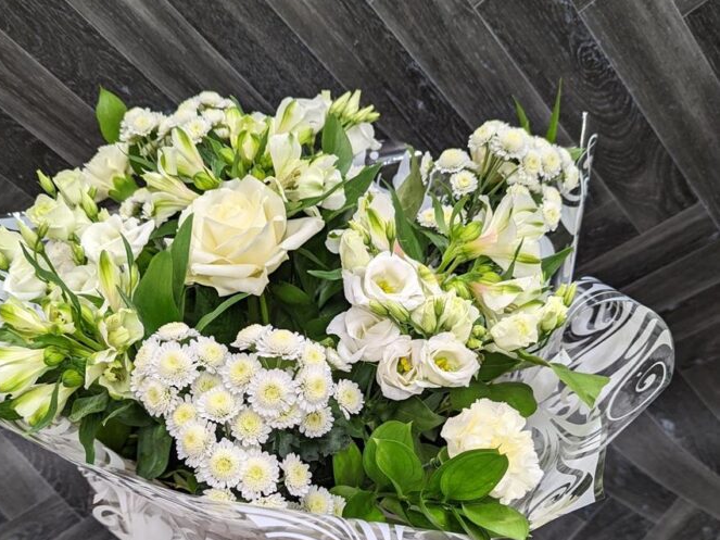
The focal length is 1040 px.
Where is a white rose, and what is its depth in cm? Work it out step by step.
Position in the image: (243, 236)
Opposite edges: (189, 270), (317, 215)
Apparent span = √((317 - 189)² + (270 - 215)²) = 139 px
Real span ≈ 8.1 cm
Depth = focal length × real span / apparent span = 1040 × 8.1 / 139 = 60.6 cm
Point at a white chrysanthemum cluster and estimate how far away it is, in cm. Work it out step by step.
Position in the image: (244, 407)
Opposite edges: (140, 348), (342, 499)
Apparent span = √((342 - 140)² + (499 - 348)²) = 252 px
Real span ≈ 14.4 cm
Depth = focal length × real span / apparent span = 1040 × 14.4 / 252 = 59.4 cm
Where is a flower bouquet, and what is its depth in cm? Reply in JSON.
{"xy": [306, 374], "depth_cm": 59.4}
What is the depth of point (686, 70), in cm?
105.4
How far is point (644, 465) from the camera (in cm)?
126.5
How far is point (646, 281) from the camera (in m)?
1.216
